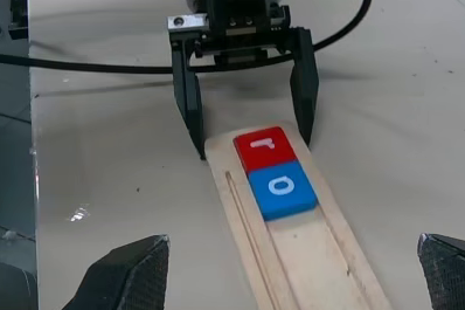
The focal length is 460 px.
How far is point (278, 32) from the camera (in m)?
0.29
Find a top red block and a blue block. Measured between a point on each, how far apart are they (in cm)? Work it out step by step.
Top red block: at (264, 147), depth ≈ 28.0 cm
Blue block: at (283, 191), depth ≈ 26.0 cm
Difference across the image ≈ 2.9 cm
Depth difference = 28.0 - 26.0 = 2.0 cm
Distance = √(difference across the image² + depth difference²) = √(2.9² + 2.0²) = 3.5 cm
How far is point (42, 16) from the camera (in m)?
0.38
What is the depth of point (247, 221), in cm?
25.3
